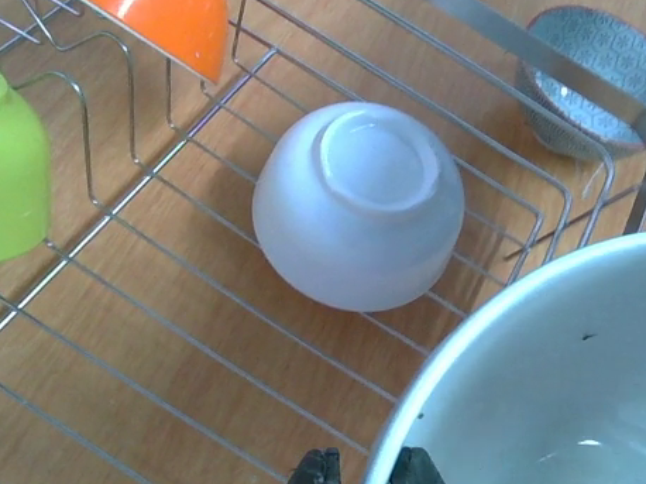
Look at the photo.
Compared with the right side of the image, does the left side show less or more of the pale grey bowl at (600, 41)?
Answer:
less
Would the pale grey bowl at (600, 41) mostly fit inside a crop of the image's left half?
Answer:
no
